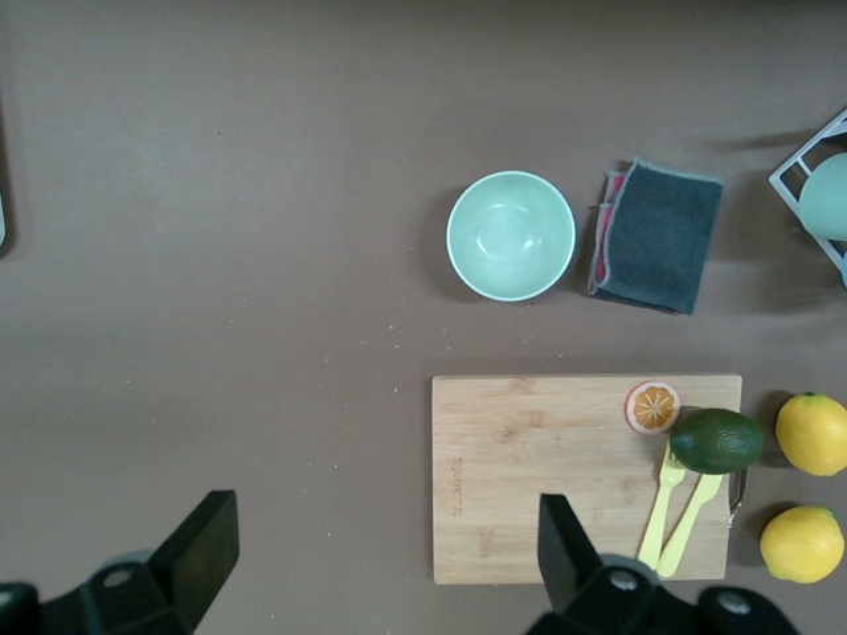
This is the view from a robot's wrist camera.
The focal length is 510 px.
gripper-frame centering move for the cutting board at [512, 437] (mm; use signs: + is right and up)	106, -108
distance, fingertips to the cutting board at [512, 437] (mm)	398
